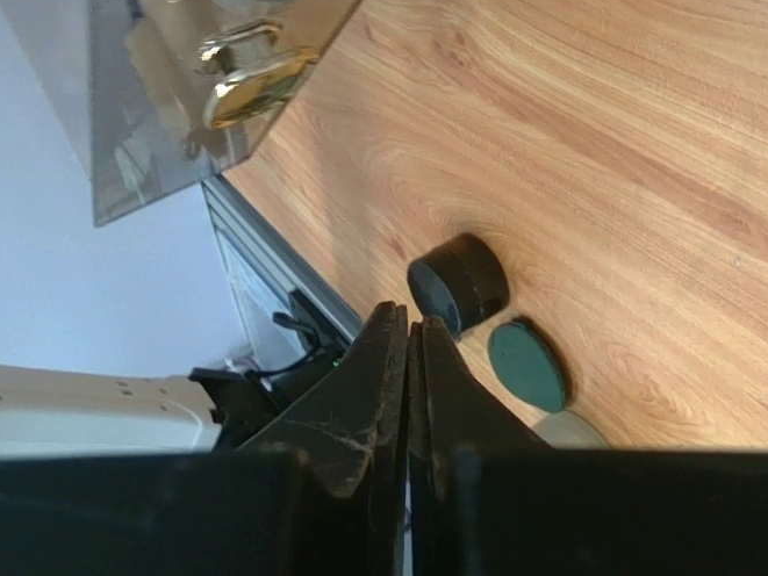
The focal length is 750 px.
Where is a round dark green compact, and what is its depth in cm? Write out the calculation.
Position in the image: (525, 360)
Opposite edges: (498, 327), (561, 410)
Size in pixels = √((561 − 498)² + (410 − 327)²) = 104 px
Physical size ≈ 5.1 cm
Depth = focal length × physical size ÷ size in pixels = 750 × 5.1 ÷ 104 = 36.8 cm
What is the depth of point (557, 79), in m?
0.280
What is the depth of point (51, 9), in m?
0.651
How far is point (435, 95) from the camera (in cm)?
35.6
